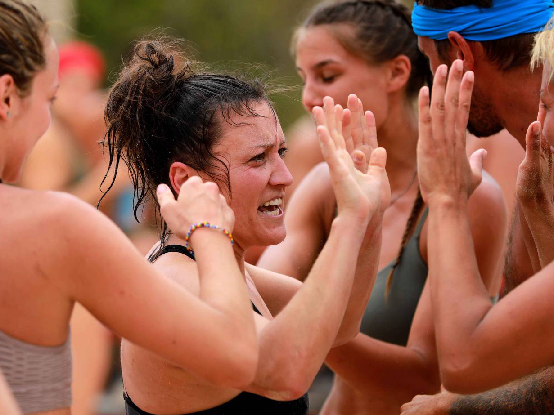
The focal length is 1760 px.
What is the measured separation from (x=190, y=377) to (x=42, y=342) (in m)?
0.79

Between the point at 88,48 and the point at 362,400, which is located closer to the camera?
the point at 362,400

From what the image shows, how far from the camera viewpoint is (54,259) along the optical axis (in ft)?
12.0

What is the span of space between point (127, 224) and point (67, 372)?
1477 cm

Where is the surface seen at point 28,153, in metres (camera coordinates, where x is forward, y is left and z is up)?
(4.21, 0.60, 0.13)

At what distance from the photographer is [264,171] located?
5105 millimetres

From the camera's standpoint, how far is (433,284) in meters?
4.57

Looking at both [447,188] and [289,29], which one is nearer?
[447,188]

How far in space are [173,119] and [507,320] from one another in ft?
4.59

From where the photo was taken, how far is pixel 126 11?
4667cm

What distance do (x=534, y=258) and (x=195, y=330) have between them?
5.95ft

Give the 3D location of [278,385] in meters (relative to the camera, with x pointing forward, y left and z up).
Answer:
(4.26, 0.00, -0.43)

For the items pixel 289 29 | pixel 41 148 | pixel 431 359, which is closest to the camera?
pixel 431 359

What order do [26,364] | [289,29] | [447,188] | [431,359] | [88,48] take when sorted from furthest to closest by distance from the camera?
1. [289,29]
2. [88,48]
3. [431,359]
4. [447,188]
5. [26,364]

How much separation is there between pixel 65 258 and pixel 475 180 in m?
1.64

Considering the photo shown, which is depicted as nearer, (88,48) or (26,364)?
(26,364)

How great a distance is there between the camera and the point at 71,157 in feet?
51.8

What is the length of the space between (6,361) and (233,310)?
539 mm

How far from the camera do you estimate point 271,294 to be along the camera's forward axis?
554 cm

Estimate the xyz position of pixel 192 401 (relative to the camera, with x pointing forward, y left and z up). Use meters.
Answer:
(4.54, 0.22, -0.50)

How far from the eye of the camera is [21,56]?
398 centimetres

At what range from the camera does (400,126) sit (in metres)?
7.05

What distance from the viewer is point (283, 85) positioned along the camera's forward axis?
5988mm
